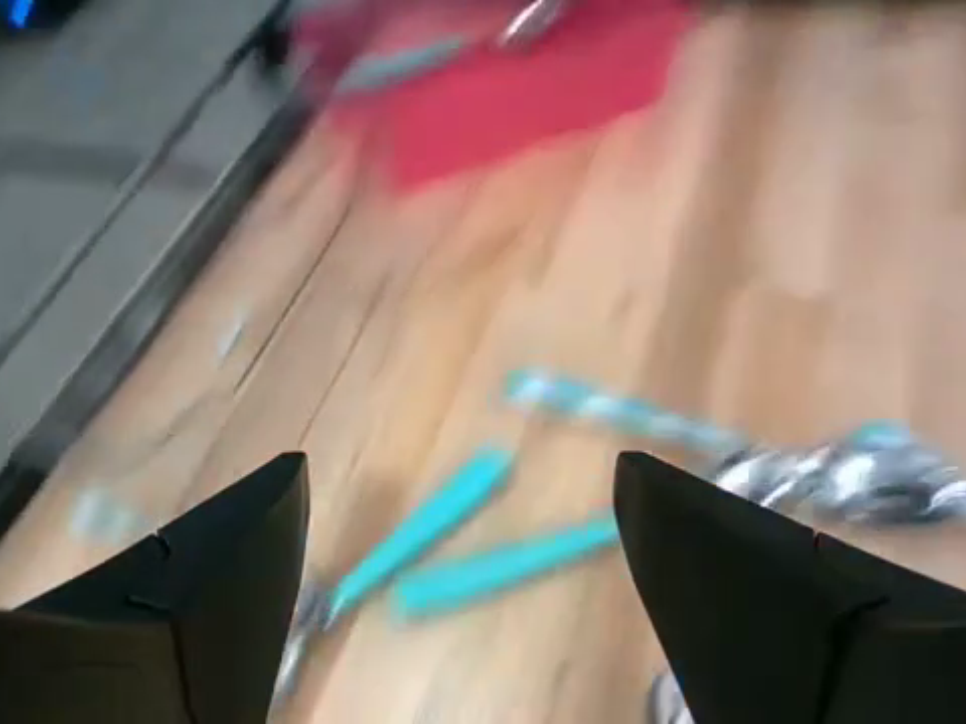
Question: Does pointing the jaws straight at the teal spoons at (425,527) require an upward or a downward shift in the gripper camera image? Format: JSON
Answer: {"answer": "down"}

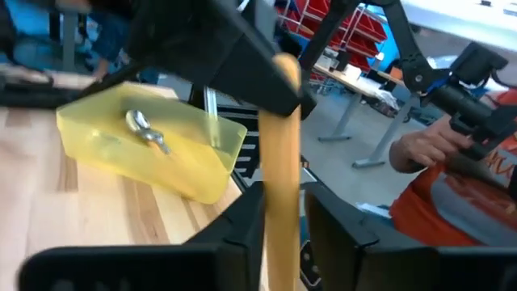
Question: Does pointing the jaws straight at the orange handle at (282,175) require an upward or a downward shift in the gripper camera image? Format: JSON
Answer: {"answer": "up"}

